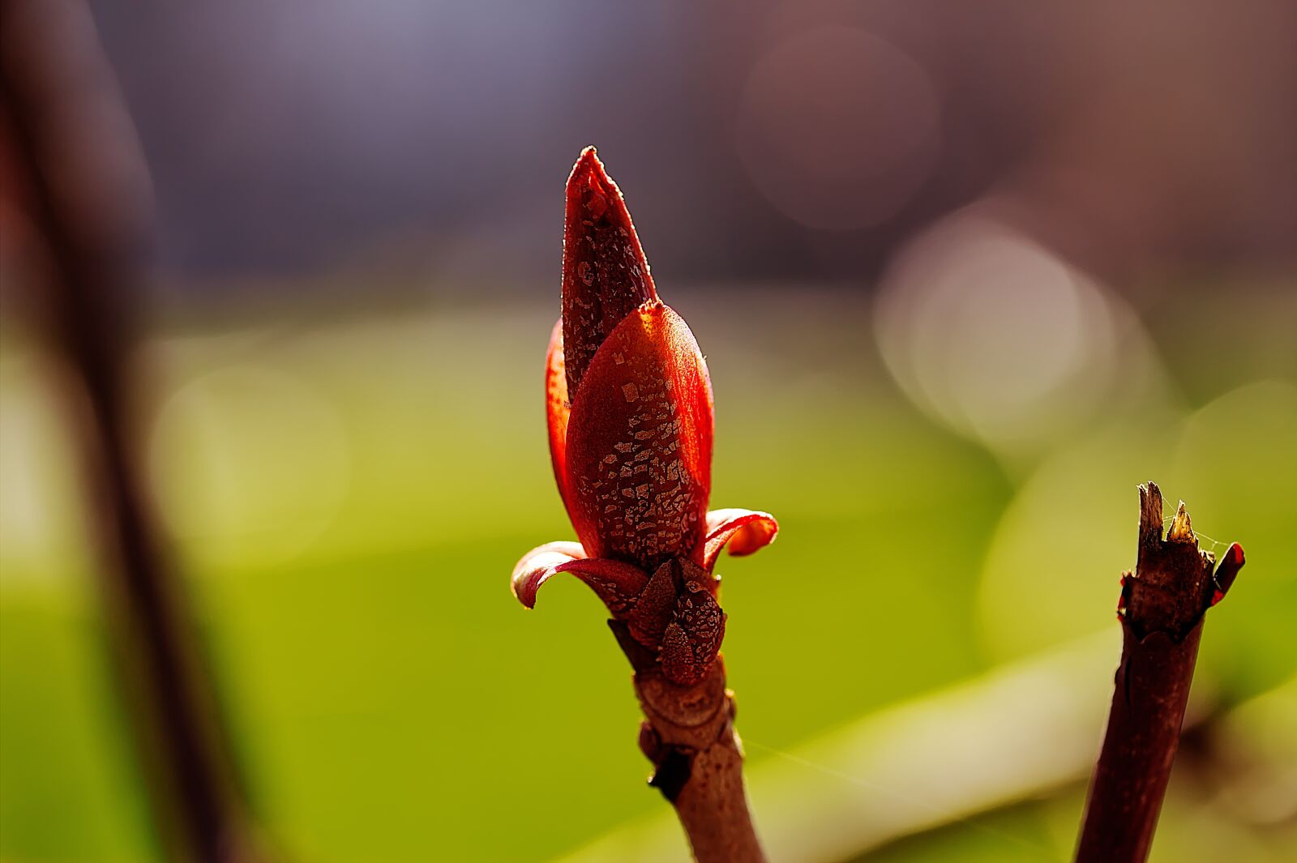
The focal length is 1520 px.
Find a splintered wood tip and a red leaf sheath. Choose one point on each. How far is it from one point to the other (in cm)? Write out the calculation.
Splintered wood tip: at (1173, 573), depth: about 7.0 cm
Red leaf sheath: at (641, 443), depth: about 7.1 cm
Difference in the image plane: about 2.5 cm
Depth difference = 7.1 - 7.0 = 0.1 cm
Straight-line distance = sqrt(difference in the image plane^2 + depth difference^2) = sqrt(2.5^2 + 0.1^2) = 2.5 cm
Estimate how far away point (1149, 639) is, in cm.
7.2
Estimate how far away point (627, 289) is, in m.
0.072
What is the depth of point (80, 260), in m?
0.101
